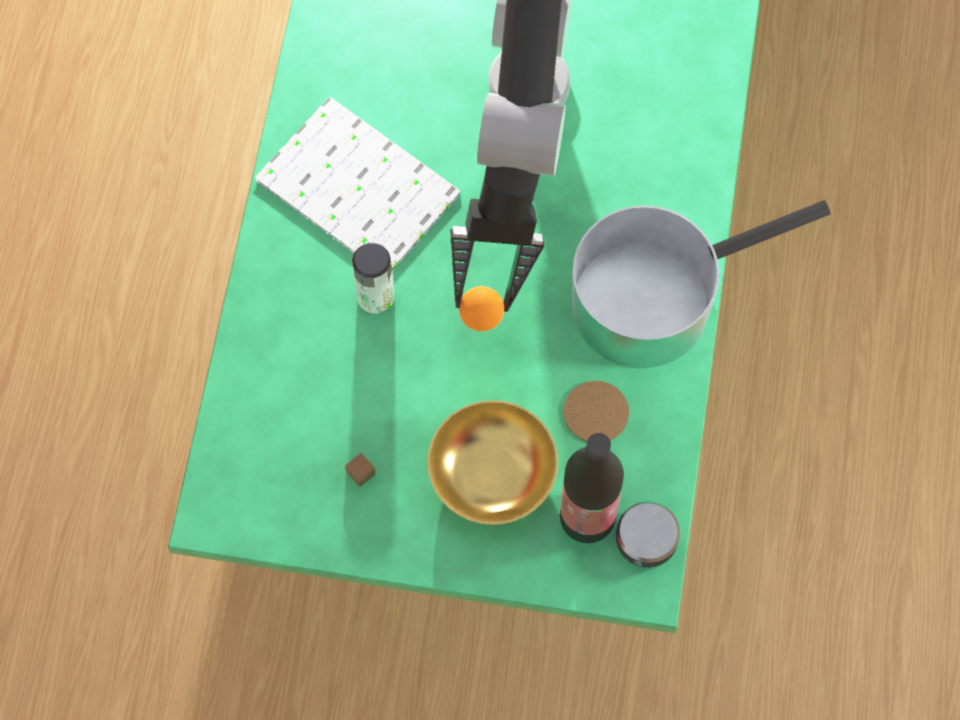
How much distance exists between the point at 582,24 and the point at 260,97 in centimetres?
89.6

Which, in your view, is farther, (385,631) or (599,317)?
(385,631)

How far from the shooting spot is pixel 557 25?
103.10 inches

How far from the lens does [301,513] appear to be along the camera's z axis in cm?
282.5

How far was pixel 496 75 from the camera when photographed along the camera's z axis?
3.032m

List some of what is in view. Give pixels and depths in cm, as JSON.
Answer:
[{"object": "can", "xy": [647, 534], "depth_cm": 277.7}]

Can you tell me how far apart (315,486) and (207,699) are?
0.714 metres

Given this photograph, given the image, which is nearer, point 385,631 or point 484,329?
point 484,329

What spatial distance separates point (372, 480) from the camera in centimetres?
284.2

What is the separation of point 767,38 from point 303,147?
1.183 metres

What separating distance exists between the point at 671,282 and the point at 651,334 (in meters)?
0.085

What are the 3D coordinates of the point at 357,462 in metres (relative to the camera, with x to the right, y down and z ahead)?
(-0.167, 0.139, 2.821)

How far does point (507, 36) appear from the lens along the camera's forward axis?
2610 millimetres

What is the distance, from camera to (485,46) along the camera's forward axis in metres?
3.089

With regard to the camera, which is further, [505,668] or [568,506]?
[505,668]

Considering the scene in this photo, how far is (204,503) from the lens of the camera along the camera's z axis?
2.831 meters

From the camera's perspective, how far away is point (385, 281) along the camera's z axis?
283.9 centimetres

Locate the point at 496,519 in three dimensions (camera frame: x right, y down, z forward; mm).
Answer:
(22, 215, 2794)
